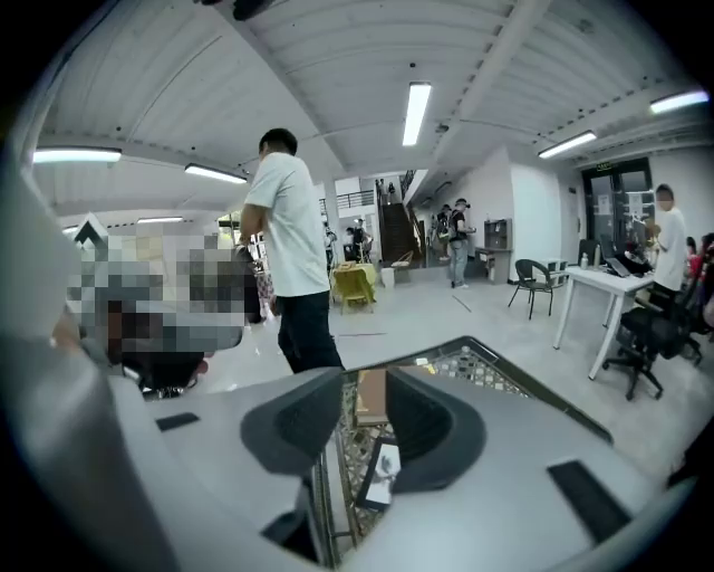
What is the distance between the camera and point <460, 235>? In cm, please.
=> Maybe 275.9 centimetres.
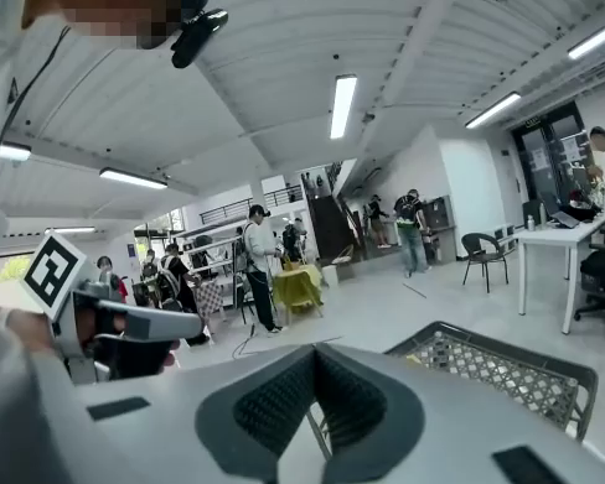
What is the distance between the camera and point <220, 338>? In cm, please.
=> Maybe 237.3 centimetres.
